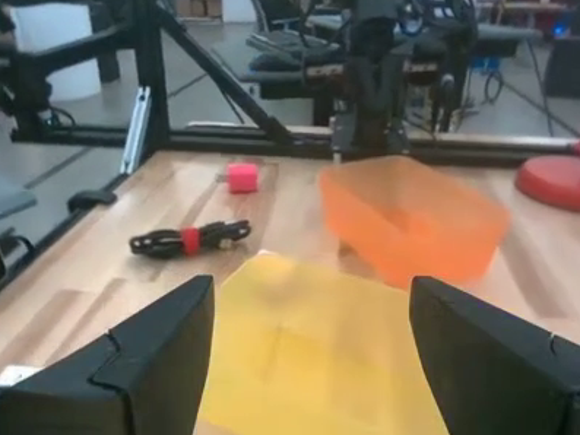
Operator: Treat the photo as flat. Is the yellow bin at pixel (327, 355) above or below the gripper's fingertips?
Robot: Below.
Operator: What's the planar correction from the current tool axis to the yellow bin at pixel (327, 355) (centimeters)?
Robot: Right: 3.4 centimeters, down: 18.6 centimeters.
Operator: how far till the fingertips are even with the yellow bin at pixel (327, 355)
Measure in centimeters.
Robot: Around 21.9 centimeters.
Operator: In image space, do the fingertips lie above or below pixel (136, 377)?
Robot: Above.
